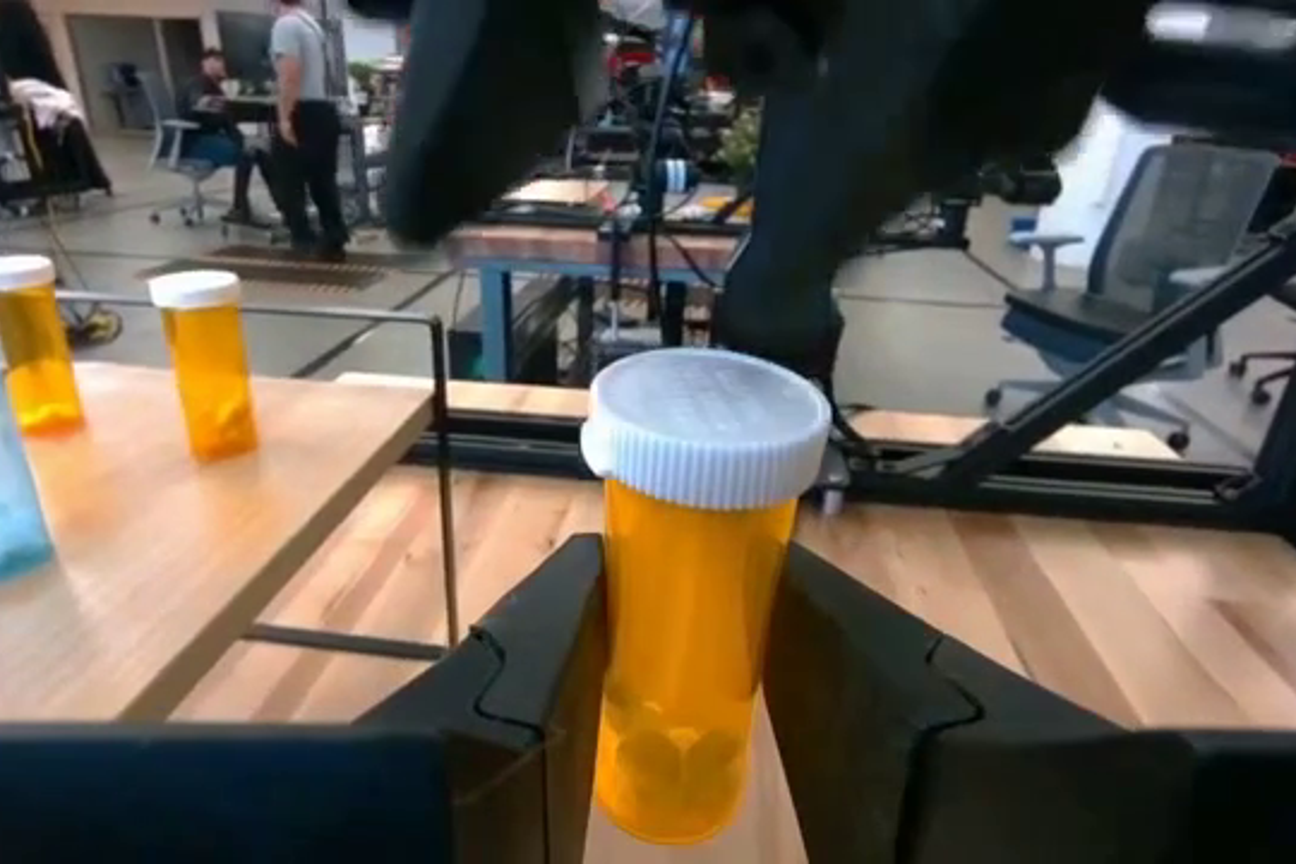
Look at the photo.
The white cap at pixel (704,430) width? ~2.6 cm
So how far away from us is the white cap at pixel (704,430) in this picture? ~8.3 cm
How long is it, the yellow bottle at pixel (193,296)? ~6.5 cm
